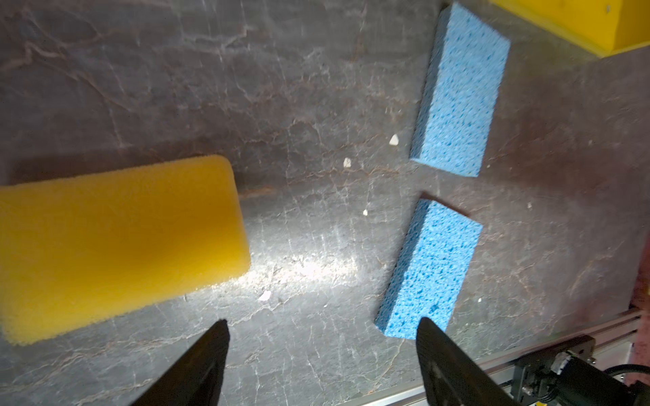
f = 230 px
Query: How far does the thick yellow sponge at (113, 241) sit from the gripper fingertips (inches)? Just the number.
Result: 4.3
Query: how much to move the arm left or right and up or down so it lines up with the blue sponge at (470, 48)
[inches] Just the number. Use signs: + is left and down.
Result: (-5.1, -4.3)
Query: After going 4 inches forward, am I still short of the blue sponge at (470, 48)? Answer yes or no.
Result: yes
